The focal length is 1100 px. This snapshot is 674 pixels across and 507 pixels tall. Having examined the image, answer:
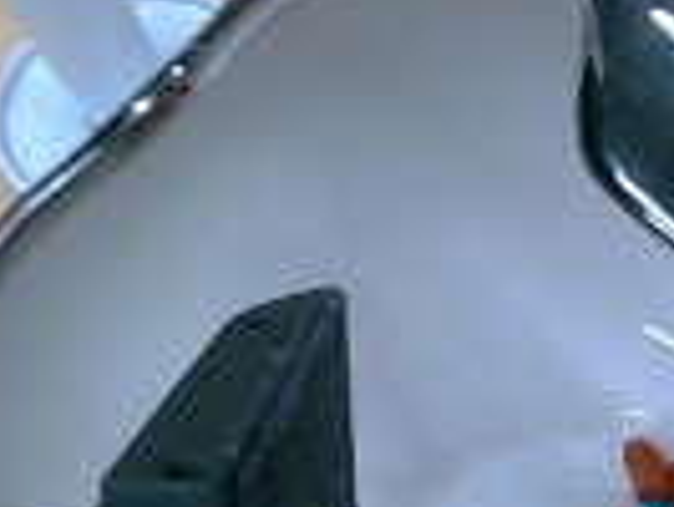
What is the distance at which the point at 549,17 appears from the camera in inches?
4.46

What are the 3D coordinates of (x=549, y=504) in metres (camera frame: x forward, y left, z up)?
(0.164, -0.033, -0.039)

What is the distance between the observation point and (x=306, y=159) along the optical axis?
0.465 feet

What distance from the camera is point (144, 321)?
144 mm

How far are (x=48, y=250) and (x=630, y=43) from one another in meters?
0.073

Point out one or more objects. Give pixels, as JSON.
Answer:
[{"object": "white bowl", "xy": [230, 286]}]

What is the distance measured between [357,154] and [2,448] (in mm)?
54

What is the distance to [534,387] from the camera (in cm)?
16.2

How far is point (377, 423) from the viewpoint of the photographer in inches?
6.62

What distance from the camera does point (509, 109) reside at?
132 mm

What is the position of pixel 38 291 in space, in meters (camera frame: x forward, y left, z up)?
(0.131, 0.032, -0.005)

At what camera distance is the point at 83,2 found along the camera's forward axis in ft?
0.689

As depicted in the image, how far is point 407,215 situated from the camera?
149 millimetres
